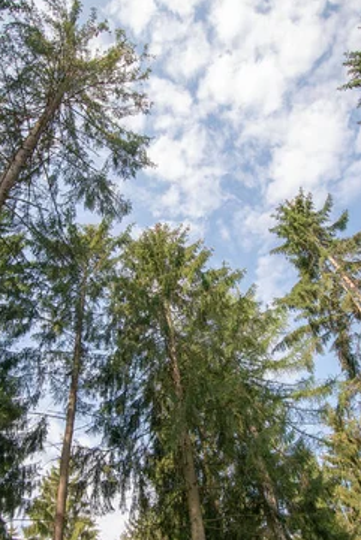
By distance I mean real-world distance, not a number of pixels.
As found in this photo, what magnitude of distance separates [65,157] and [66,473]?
6.48 m

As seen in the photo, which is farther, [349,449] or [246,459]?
[349,449]

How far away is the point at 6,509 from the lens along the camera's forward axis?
291 inches

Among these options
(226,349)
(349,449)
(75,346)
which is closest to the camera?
(226,349)

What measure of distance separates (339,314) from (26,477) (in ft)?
34.6

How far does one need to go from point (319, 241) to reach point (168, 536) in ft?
37.4

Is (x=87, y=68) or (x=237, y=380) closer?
(x=237, y=380)

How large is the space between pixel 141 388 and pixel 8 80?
6470 millimetres

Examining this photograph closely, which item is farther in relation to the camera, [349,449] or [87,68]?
[349,449]

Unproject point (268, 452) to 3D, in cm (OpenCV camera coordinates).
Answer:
(146, 306, 647)

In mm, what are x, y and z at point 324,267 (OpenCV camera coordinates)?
(5020, 0, 14534)

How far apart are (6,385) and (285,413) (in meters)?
6.01

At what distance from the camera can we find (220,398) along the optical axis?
7.25 metres

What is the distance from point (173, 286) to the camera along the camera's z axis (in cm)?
1012

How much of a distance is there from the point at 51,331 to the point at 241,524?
626 centimetres

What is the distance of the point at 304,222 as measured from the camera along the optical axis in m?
15.1

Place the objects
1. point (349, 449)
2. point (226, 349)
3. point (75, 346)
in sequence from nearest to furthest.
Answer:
point (226, 349) < point (75, 346) < point (349, 449)

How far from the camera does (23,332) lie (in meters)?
9.67

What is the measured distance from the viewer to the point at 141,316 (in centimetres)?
915

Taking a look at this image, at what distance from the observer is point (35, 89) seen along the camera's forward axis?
7.94 m

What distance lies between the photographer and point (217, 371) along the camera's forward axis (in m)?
7.93

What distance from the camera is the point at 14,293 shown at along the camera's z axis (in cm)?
932

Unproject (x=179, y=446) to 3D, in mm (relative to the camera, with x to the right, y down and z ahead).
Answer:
(-35, 3644, 7909)
